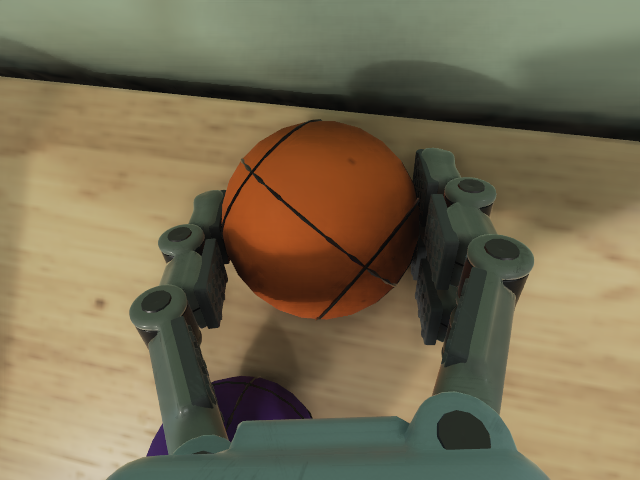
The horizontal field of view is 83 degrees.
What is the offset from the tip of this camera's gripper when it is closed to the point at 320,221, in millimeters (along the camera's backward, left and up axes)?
(45, 0, -6)

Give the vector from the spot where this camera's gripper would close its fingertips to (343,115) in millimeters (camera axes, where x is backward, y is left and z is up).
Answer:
(-29, -11, 49)

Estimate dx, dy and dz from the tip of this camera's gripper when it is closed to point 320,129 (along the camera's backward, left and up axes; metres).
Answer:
(0.032, 0.000, 0.023)

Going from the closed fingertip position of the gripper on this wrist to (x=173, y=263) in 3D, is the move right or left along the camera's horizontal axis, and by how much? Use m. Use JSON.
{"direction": "left", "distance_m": 0.046}

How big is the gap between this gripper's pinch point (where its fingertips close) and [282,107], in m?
0.067

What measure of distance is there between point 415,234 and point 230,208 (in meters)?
0.060

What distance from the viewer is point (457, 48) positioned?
0.124m

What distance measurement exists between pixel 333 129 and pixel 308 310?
0.058 m

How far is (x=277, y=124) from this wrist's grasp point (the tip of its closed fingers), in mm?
61

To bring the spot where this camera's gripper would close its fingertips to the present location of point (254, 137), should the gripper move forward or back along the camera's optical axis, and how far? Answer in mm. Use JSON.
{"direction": "forward", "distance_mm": 36}

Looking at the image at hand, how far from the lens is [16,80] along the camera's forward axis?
0.198 meters

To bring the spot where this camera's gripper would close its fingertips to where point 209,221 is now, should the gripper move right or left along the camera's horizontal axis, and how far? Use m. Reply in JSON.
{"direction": "left", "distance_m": 0.039}

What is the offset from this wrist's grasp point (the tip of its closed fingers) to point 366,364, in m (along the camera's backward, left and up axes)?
(-0.031, -0.022, -0.071)

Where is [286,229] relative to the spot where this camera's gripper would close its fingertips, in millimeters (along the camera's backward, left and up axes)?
(43, 10, -8)

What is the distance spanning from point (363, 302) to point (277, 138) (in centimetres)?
5.9

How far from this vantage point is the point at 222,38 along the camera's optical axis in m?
0.141

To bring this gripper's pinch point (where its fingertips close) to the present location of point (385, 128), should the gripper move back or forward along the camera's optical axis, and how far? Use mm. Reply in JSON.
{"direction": "forward", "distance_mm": 27}

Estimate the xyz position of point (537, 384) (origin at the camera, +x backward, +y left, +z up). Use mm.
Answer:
(-167, -100, -66)

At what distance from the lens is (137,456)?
195 mm

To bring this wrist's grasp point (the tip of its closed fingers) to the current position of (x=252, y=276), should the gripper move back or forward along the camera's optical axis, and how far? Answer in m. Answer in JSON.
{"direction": "back", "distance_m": 0.031}
